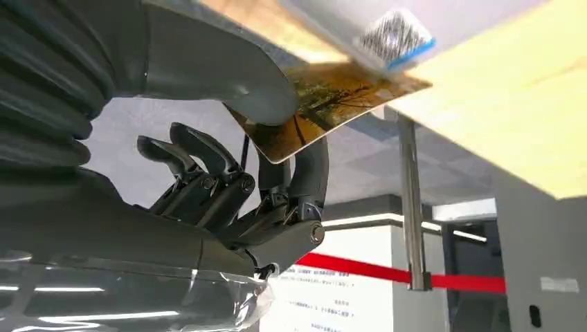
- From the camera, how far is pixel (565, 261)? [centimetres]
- 71.9 centimetres
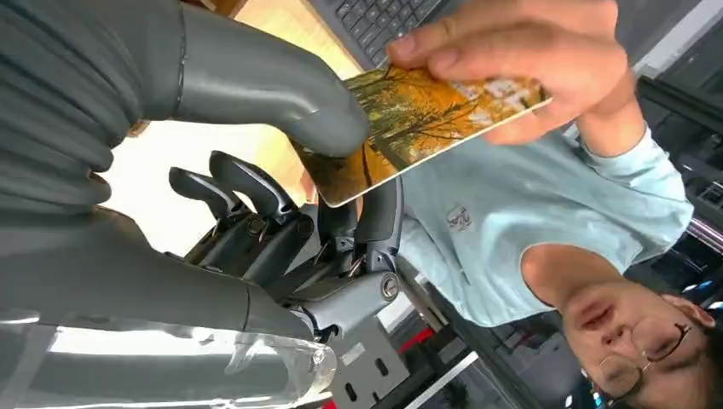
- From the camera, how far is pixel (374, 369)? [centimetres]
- 94.7 centimetres
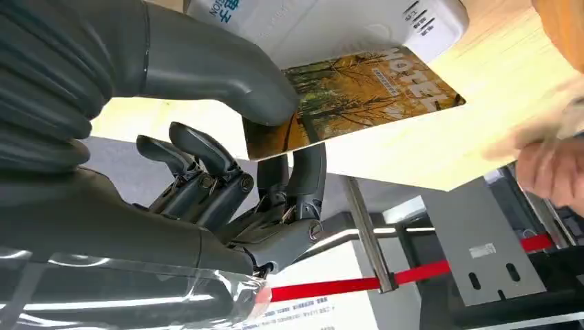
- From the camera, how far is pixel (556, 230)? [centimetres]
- 107.8 centimetres
